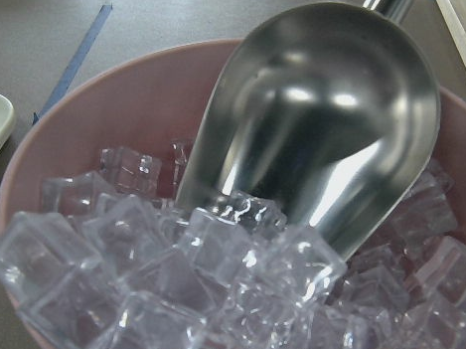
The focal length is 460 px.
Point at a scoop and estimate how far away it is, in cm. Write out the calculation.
Pixel: (321, 121)
Endpoints: (218, 79), (433, 147)
Size in pixels = sqrt((433 - 218)**2 + (147 - 79)**2) = 225 px
Physical size ~ 10.1 cm
Distance = focal length * physical size / size in pixels = 460 * 10.1 / 225 = 20.6 cm
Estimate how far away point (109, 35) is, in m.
0.425
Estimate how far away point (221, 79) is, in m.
0.215
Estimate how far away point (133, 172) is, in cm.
21.9
